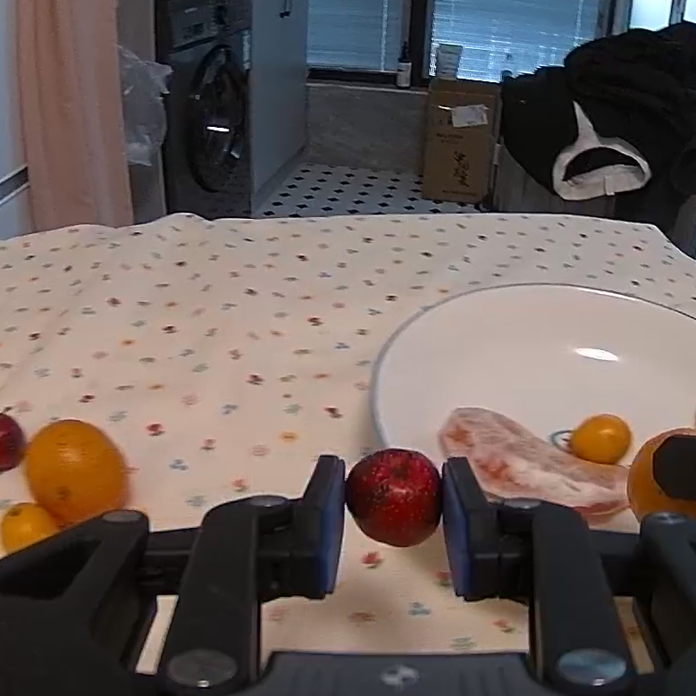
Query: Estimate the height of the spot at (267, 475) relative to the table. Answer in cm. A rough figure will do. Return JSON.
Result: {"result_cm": 0}
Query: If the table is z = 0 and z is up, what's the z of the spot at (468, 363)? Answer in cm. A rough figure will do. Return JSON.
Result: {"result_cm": 2}
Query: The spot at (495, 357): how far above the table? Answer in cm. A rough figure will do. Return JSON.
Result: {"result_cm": 2}
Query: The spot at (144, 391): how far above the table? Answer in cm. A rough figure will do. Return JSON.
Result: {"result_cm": 0}
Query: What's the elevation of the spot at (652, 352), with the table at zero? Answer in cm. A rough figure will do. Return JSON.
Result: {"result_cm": 2}
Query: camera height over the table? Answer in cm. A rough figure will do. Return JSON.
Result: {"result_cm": 21}
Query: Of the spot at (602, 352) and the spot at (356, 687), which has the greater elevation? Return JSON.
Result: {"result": "spot at (356, 687)"}
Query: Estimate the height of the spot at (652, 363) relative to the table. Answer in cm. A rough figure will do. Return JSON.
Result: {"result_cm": 2}
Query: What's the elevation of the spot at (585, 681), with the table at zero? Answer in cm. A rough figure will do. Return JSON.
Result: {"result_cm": 15}
